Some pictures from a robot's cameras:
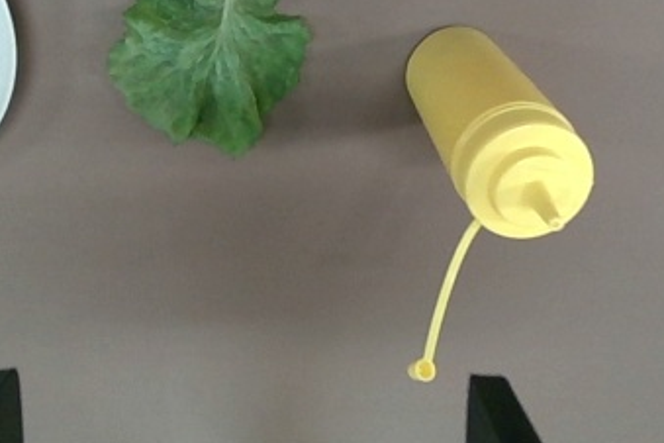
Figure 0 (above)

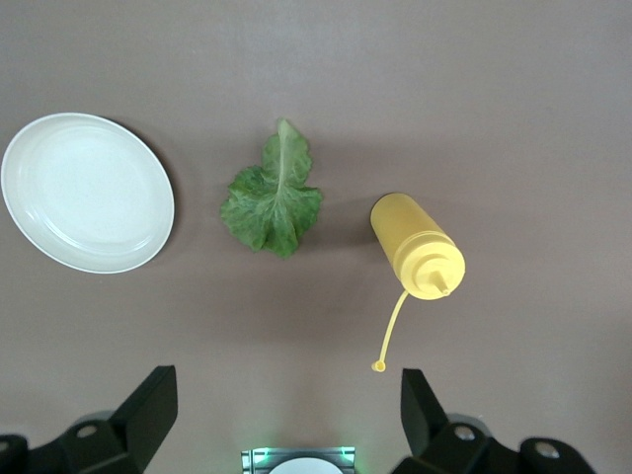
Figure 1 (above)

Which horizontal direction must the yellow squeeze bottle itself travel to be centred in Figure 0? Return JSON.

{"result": "left"}

